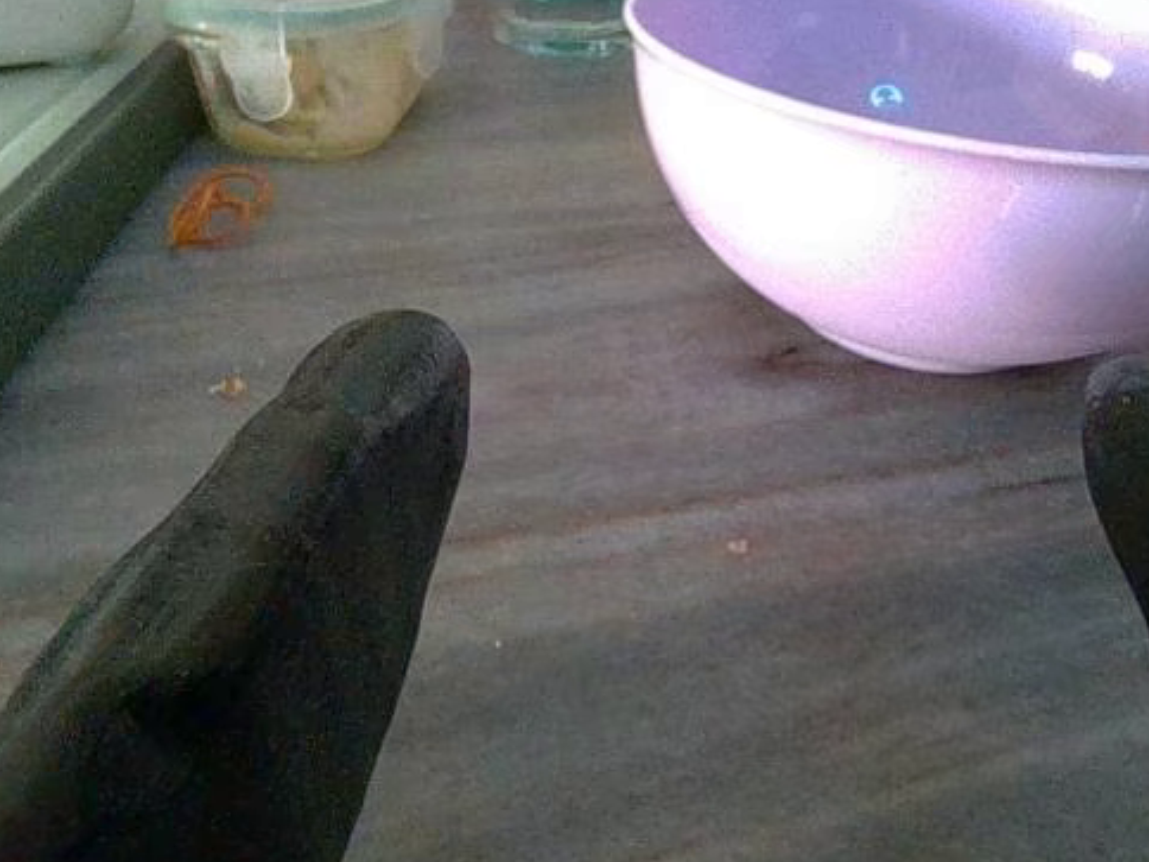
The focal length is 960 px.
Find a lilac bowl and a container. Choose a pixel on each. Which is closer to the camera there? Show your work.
Lilac bowl: at (976, 167), depth ≈ 14.0 cm
Container: at (307, 29), depth ≈ 24.4 cm
Depths: 14.0 < 24.4
Closer: lilac bowl
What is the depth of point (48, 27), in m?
0.242
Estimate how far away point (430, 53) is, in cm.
28.3
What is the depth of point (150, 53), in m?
0.260
